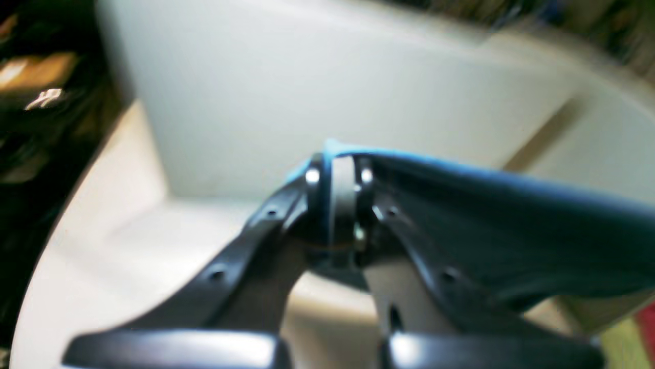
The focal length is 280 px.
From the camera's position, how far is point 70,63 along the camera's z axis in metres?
0.41

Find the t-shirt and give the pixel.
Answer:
(512,230)

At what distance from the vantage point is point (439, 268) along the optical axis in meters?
0.07

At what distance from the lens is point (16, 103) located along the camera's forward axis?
35.8cm

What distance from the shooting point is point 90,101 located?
1.459 ft

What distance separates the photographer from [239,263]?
6.6 cm

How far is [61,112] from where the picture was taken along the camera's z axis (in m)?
0.41

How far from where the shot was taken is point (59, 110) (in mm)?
405
